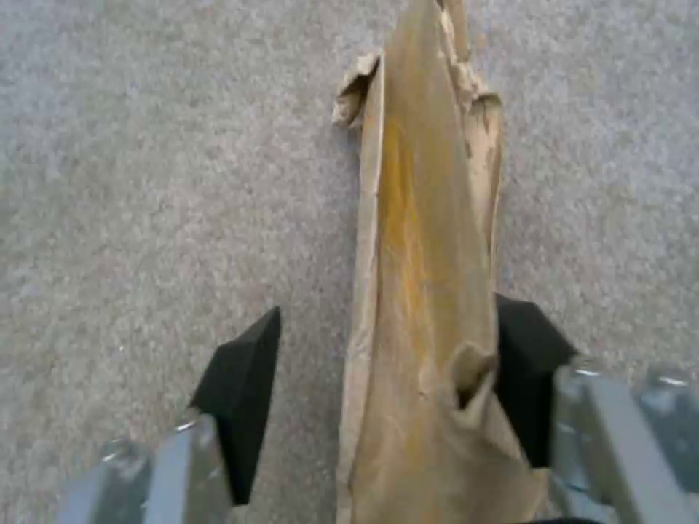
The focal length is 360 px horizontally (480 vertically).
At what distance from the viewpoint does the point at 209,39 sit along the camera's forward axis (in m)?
0.205

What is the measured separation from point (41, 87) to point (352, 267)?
0.191 metres

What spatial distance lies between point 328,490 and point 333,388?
26 mm

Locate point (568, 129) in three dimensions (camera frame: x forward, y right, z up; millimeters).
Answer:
(177, 109, 48)

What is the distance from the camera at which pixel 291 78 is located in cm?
19.2

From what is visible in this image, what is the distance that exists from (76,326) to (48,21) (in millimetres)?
160

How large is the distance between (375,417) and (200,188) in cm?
11.9

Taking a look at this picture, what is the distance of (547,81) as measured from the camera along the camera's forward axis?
0.615 feet

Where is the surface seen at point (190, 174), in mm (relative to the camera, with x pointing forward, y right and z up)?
(173, -77, 30)

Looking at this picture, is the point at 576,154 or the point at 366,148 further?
the point at 576,154

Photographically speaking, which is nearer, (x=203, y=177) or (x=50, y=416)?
(x=50, y=416)

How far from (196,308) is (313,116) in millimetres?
90

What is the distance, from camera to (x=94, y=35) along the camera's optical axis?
0.688 ft

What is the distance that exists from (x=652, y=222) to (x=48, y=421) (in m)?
0.258

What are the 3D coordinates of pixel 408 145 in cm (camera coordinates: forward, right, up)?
(11.1, 1.8, 2.6)

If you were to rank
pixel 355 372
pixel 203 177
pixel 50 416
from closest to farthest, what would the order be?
1. pixel 355 372
2. pixel 50 416
3. pixel 203 177

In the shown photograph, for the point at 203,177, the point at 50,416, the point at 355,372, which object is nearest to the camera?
the point at 355,372

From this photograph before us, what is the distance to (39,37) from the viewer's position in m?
0.210

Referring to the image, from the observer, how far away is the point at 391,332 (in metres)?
0.108

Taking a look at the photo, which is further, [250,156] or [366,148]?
[250,156]

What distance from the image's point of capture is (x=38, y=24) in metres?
0.214

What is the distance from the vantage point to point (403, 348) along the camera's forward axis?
10.5cm

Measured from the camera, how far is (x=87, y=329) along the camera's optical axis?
0.148 m
